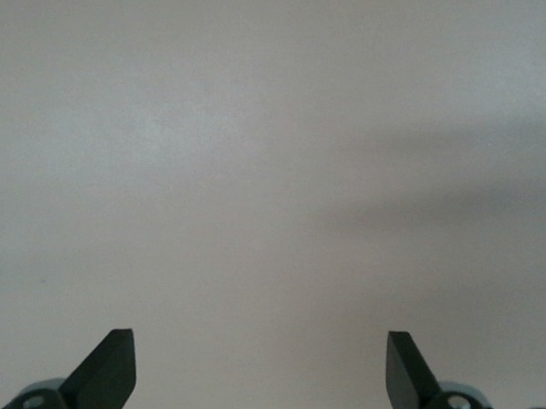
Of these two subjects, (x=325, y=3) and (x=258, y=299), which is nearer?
(x=325, y=3)

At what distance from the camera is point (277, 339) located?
1.897 feet

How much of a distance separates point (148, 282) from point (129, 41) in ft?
1.02

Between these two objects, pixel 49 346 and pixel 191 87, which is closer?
pixel 191 87

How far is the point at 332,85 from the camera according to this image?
1.684ft

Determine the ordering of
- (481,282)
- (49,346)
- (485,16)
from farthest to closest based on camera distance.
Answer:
(49,346), (481,282), (485,16)

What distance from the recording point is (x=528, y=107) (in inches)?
19.42

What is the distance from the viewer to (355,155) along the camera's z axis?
20.65 inches

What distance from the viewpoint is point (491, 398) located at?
2.016 ft

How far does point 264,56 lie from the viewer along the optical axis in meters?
0.52

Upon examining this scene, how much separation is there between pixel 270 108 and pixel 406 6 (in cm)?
20.0

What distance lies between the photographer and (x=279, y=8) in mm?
507

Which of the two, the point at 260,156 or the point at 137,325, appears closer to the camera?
the point at 260,156

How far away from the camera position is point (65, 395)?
10.9 cm

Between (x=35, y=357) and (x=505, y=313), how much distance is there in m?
0.64

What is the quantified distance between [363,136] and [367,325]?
0.25 m

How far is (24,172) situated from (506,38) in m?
0.62

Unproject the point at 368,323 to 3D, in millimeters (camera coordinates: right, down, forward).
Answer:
(126, 156, 563)

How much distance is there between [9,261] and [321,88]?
47.6cm

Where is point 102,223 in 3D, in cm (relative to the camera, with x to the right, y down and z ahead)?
(-22.5, 2.5, 57.3)

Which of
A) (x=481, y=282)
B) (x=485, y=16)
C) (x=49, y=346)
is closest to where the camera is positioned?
(x=485, y=16)

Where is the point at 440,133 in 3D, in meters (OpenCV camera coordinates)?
(0.203, -0.086, 0.509)

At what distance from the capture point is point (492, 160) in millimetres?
508
